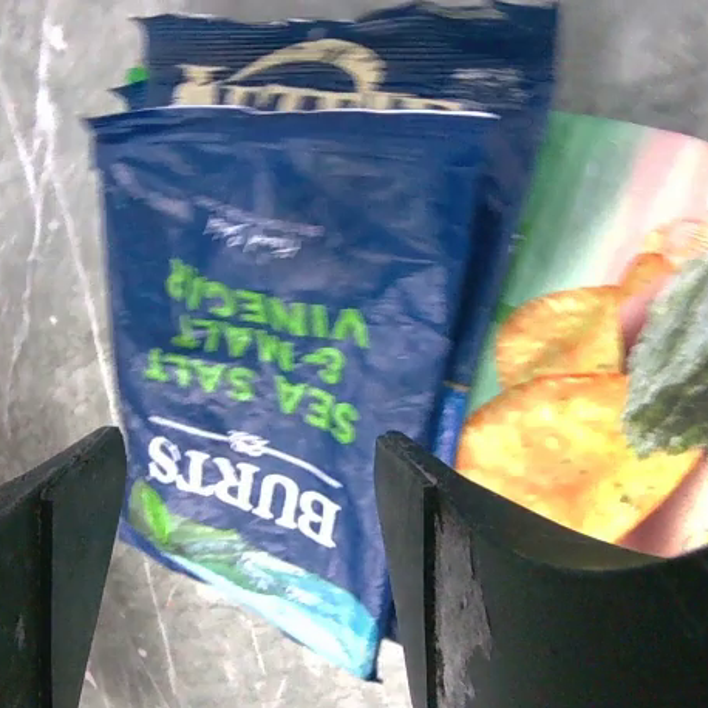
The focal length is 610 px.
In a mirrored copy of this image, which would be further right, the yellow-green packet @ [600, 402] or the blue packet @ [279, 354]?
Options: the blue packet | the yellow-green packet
the blue packet
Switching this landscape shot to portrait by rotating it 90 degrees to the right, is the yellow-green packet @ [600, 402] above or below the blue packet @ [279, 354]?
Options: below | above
below
